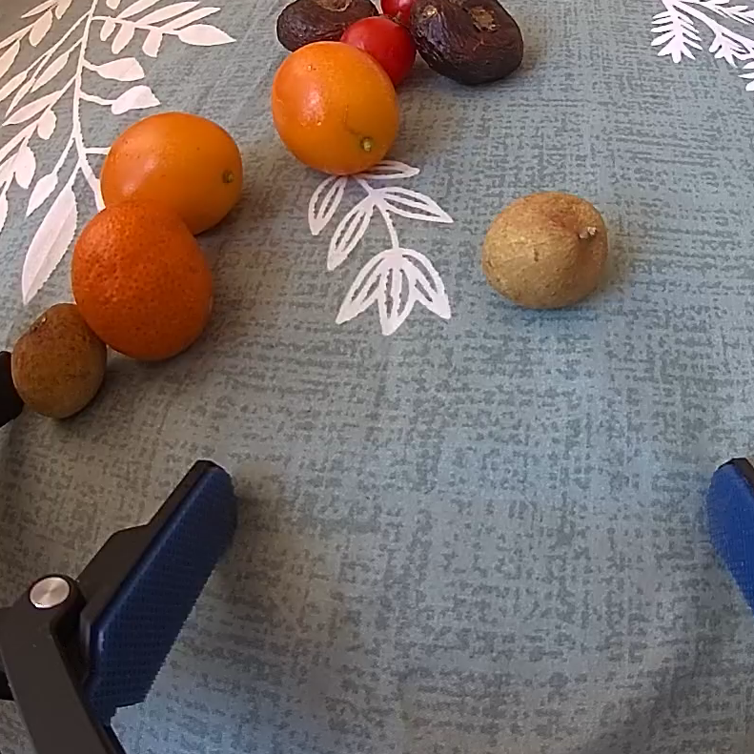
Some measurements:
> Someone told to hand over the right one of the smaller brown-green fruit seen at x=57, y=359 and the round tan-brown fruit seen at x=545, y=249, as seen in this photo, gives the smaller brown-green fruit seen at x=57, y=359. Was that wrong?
Yes
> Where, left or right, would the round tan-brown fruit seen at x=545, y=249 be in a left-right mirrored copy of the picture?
Left
